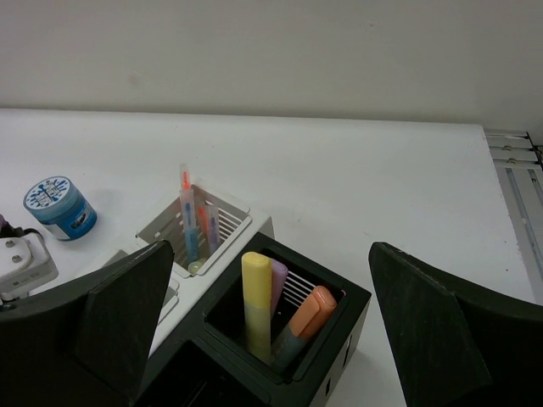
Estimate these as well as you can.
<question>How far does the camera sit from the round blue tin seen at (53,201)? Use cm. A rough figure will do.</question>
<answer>43</answer>
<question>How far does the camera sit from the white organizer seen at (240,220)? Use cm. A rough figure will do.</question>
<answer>31</answer>
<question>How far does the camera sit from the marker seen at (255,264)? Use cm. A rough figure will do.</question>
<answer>24</answer>
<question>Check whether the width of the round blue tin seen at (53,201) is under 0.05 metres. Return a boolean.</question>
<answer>False</answer>
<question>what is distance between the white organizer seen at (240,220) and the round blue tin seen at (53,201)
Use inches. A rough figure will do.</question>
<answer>11</answer>
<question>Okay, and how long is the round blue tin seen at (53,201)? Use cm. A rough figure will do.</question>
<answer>9</answer>
